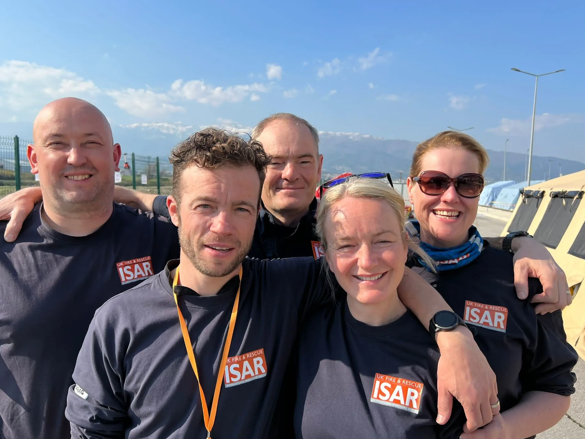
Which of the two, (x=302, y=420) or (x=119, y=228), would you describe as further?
(x=119, y=228)

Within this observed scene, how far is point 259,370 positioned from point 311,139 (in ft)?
5.65

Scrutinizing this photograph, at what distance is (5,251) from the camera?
7.17ft

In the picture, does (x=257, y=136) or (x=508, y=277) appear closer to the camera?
(x=508, y=277)

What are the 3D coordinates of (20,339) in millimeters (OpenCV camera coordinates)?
(-1434, 632, 2060)

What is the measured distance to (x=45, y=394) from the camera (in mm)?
2072

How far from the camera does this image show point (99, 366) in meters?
1.73

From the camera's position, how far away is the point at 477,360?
1632 millimetres

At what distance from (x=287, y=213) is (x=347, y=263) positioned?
114 centimetres

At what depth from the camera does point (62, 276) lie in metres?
2.13

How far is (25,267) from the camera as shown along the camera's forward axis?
7.02 feet

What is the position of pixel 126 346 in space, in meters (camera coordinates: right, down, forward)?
(-0.74, 0.56, 1.74)

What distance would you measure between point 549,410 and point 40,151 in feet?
9.97

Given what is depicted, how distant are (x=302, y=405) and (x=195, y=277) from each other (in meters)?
0.75

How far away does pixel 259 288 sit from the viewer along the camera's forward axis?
1963 mm

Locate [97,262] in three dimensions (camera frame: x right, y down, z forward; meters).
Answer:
(-1.12, 0.24, 2.24)

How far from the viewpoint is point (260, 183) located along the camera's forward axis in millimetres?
2028

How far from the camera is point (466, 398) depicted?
1.58 metres

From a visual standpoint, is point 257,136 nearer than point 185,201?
No

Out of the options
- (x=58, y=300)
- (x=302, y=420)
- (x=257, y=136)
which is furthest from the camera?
(x=257, y=136)

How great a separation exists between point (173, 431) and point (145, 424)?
129 millimetres

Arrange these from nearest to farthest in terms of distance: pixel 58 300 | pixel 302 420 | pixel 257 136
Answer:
pixel 302 420, pixel 58 300, pixel 257 136

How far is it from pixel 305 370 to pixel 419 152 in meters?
1.35
